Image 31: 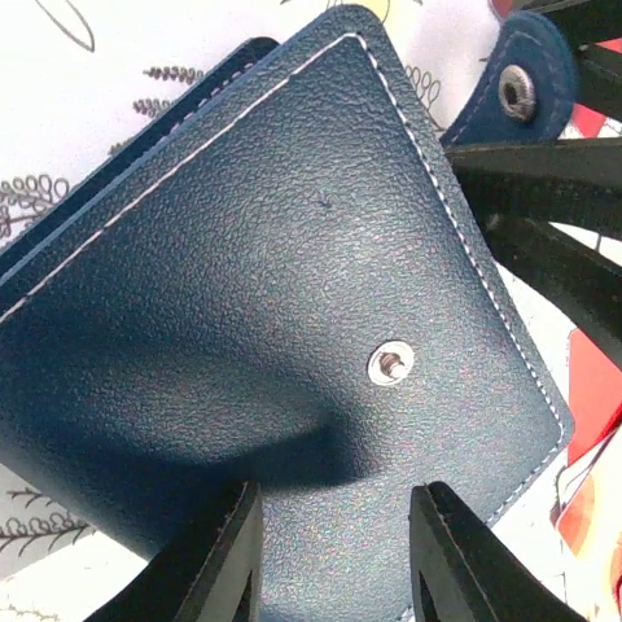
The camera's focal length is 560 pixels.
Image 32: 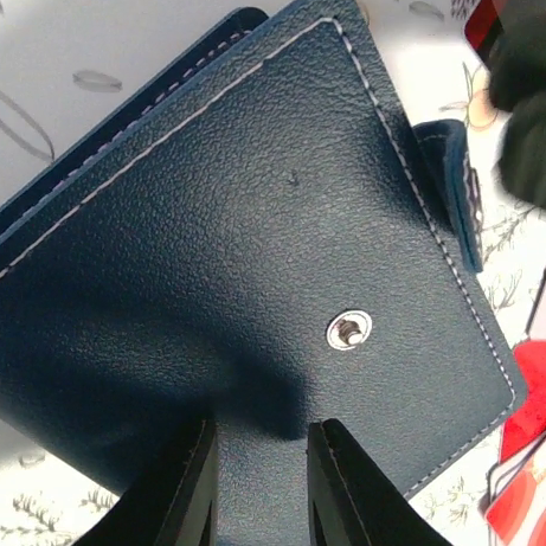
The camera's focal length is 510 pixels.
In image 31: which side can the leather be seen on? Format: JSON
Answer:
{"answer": "right"}
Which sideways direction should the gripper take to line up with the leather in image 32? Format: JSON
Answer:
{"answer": "left"}
